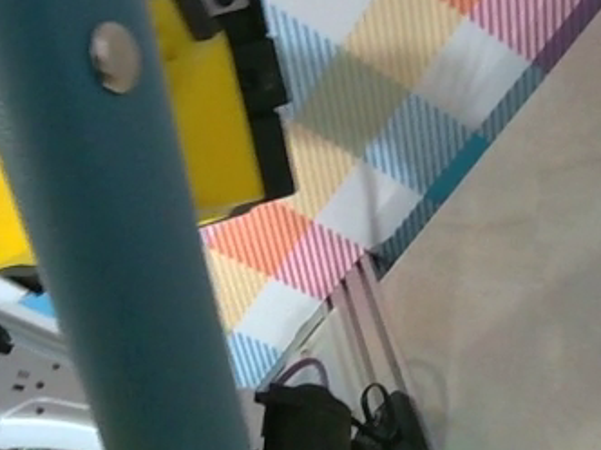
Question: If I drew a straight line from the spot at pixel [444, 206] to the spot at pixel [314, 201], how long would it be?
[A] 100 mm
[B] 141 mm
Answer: [B] 141 mm

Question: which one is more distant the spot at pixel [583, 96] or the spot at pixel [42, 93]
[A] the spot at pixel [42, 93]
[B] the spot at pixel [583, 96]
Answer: [B] the spot at pixel [583, 96]

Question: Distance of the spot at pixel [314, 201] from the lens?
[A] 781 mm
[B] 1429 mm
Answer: [A] 781 mm

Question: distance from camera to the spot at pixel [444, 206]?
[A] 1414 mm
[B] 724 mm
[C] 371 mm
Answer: [B] 724 mm

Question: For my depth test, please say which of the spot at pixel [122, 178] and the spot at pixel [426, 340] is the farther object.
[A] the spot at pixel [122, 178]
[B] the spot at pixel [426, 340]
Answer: [B] the spot at pixel [426, 340]

